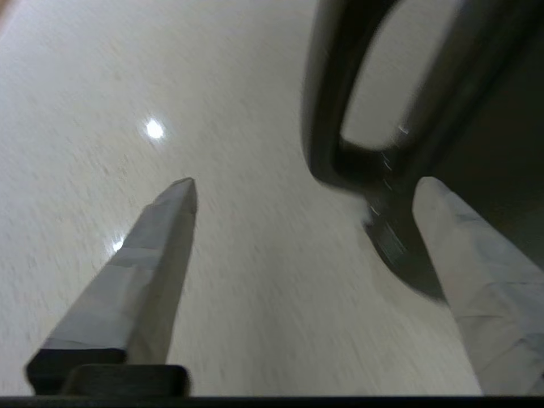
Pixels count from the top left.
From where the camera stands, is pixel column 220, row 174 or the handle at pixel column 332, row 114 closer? the handle at pixel column 332, row 114
